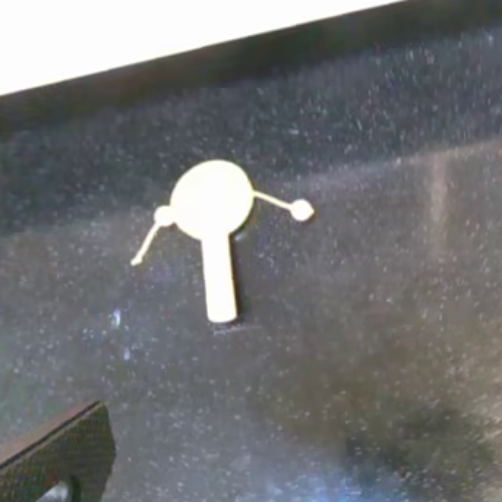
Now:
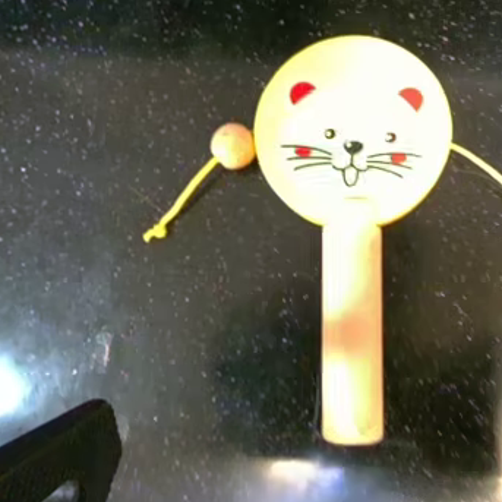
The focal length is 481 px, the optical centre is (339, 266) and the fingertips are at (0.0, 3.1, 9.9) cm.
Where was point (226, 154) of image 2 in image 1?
[161, 219]
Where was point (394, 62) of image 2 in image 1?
[221, 167]
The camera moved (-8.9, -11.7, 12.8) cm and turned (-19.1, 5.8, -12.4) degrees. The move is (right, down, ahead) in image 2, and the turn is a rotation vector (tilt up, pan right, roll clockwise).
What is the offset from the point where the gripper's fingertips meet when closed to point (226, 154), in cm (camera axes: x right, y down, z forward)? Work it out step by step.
In image 1: (161, 219)
Lens distortion: small
Corrected for the turn = (161, 219) rotated by (19.1, -5.8, 12.4) degrees = (115, -12)
Shift in y = -12 - 154 = -166 px
Pixels from centre = -12 - 266 = -278 px
Depth = (focal length * move down - pixels from centre * move ahead) / shift = (481 * (-11.7) - (-278) * 12.8) / (-166) = (-5627.7 - (-3558.4)) / (-166) = -2069.3 / (-166) = 12.5 cm
Right of the camera = (x - centre x) * depth / focal length = (226 - 339) * 12.5 / 481 = -2.9 cm
Down from the camera = (y - centre y) * depth / focal length = (154 - 266) * 12.5 / 481 = -2.9 cm
Offset = (right, down, depth) - fingertips = (-2.9, -2.9, 12.5) - (0.0, 3.1, 9.9) = (-2.9, -6.0, 2.6) cm
Between the fingers? no
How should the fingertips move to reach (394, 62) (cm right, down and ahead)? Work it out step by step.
In image 1: (221, 167)
Lens distortion: small
Corrected for the turn = (221, 167) rotated by (19.1, -5.8, 12.4) degrees = (194, -61)
Shift in x = 194 - 394 = -200 px
Pixels from centre = 194 - 339 = -145 px
Depth = (focal length * move right - pixels from centre * move ahead) / shift = (481 * (-8.9) - (-145) * 12.8) / (-200) = (-4280.9 - (-1856)) / (-200) = -2424.9 / (-200) = 12.1 cm
Right of the camera = (x - centre x) * depth / focal length = (394 - 339) * 12.1 / 481 = 1.4 cm
Down from the camera = (y - centre y) * depth / focal length = (62 - 266) * 12.1 / 481 = -5.1 cm
Offset = (right, down, depth) - fingertips = (1.4, -5.1, 12.1) - (0.0, 3.1, 9.9) = (1.4, -8.2, 2.2) cm
Between the fingers? no
